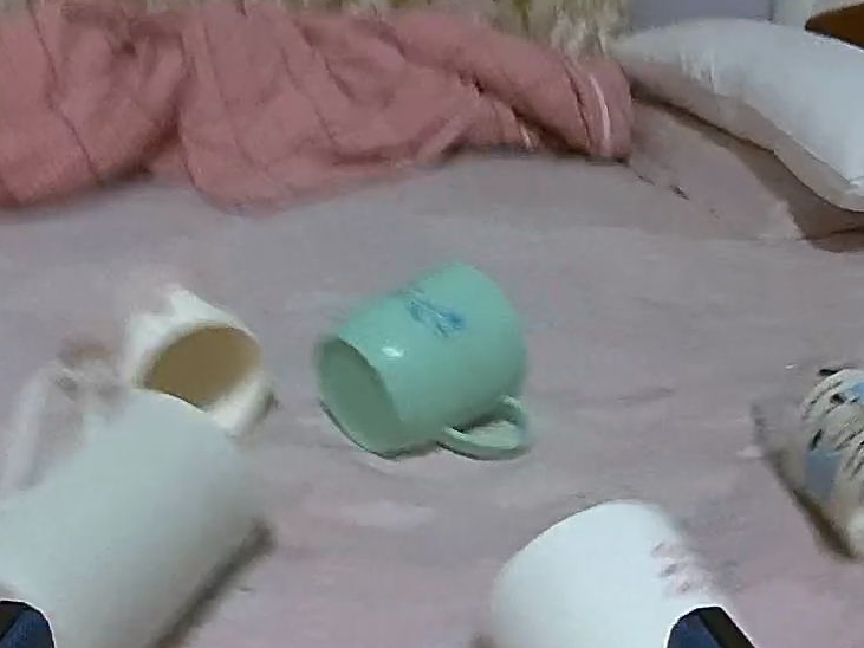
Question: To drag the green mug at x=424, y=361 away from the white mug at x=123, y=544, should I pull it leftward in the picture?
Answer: no

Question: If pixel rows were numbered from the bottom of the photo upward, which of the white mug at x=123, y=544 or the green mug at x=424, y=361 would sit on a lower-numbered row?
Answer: the white mug

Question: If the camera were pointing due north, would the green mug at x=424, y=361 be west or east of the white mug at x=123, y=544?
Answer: east

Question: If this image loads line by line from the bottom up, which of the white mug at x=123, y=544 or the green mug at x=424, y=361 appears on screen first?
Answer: the white mug

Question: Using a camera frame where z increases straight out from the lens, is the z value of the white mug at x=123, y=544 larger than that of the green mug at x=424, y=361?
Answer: no

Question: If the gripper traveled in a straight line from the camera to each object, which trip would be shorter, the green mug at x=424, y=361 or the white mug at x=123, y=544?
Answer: the white mug

